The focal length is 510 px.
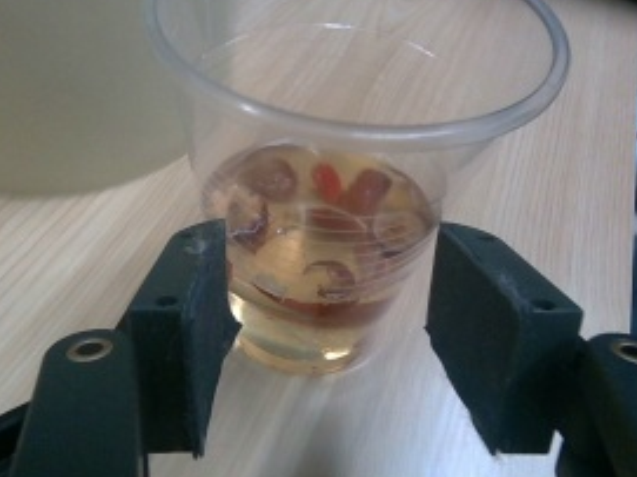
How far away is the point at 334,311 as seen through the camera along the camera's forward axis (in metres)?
0.12

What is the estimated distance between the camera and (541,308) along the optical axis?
76 mm

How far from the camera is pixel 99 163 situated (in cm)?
17.1

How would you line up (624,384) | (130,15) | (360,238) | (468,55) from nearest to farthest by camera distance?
1. (624,384)
2. (360,238)
3. (468,55)
4. (130,15)

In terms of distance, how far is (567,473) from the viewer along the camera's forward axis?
0.07 metres

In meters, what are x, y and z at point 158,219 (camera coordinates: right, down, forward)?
(-0.056, -0.006, 0.174)

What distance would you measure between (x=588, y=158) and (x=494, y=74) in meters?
0.15

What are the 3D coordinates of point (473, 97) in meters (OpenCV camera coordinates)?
(0.031, -0.028, 0.105)

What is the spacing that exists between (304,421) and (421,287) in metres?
0.06

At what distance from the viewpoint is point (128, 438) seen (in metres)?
0.05

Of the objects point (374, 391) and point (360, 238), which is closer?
point (360, 238)

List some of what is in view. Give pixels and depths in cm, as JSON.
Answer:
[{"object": "cup", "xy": [339, 233], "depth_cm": 8.7}]

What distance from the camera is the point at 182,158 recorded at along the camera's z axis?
7.63 inches

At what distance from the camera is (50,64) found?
14.0 centimetres

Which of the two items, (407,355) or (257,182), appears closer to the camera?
(257,182)

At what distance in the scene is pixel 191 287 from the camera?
0.08 m

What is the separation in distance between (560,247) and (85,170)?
0.17m

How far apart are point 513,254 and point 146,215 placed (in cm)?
12.6
